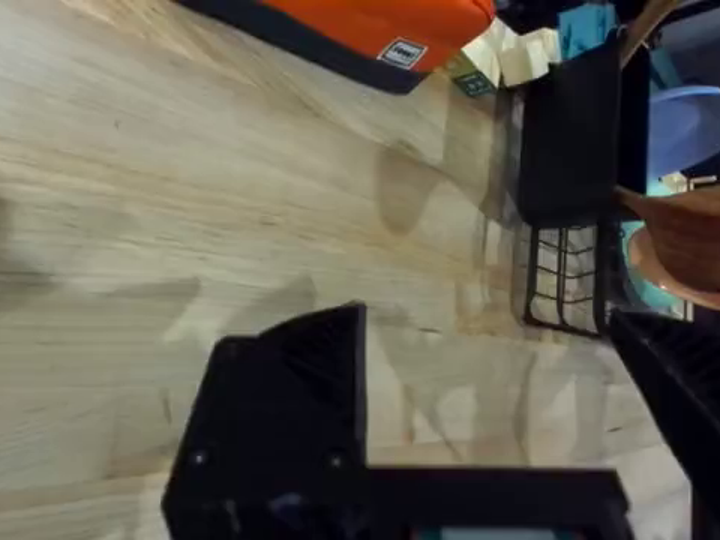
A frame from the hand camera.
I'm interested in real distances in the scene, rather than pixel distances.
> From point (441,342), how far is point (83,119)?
Point (441,342) and point (83,119) are 31.3 centimetres apart.
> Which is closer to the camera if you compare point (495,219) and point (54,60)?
Between point (495,219) and point (54,60), the one that comes first in depth is point (54,60).
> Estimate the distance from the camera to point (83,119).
From the look of it, point (83,119) is 27.5 centimetres from the camera.
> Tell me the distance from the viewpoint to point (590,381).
Relative to the camera, point (590,381) sits at a depth of 66.4 centimetres.
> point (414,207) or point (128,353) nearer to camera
In the comparison between point (414,207) and point (128,353), the closer to the camera is point (128,353).
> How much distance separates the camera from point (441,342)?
From where the picture was taken, point (441,342) is about 46.5 centimetres away.
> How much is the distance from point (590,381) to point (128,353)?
The direct distance between point (590,381) and point (128,353) works out to 56.1 centimetres.
